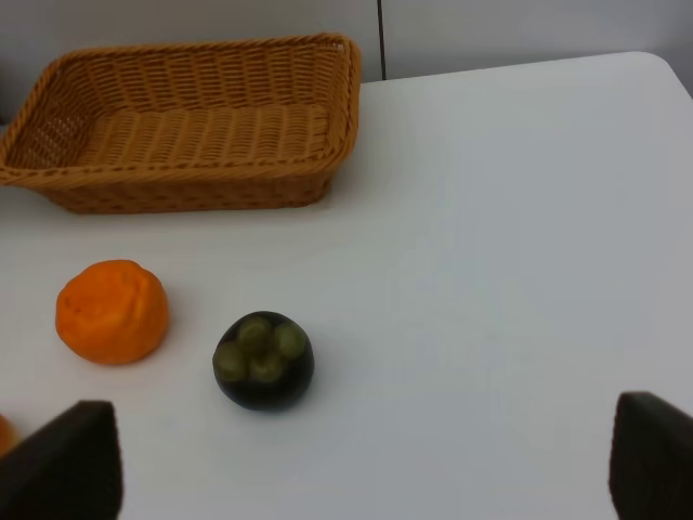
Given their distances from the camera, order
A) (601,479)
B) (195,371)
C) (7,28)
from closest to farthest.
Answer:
1. (601,479)
2. (195,371)
3. (7,28)

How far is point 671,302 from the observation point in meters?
0.445

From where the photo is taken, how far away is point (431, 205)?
53.1cm

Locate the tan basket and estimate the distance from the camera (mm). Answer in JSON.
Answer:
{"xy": [184, 186], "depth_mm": 497}

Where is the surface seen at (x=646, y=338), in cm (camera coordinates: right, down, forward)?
(19.1, 5.0, 42.7)

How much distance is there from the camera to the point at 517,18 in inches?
25.04

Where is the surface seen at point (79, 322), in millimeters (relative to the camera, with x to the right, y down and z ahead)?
(-169, 39, 417)

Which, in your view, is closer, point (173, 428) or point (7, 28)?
point (173, 428)

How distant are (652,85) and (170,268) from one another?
0.463 metres

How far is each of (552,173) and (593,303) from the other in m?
0.138

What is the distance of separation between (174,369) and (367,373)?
129 mm

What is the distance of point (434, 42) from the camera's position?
0.657 meters

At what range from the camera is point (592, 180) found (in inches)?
21.10

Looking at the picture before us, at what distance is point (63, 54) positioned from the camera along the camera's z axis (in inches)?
24.43

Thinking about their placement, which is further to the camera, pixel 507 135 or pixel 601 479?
pixel 507 135

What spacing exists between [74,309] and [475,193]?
31.2 centimetres

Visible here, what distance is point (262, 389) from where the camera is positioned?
0.384m

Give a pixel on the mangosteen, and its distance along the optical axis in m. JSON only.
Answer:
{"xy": [263, 361], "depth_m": 0.386}

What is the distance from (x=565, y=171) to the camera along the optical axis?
0.545 metres
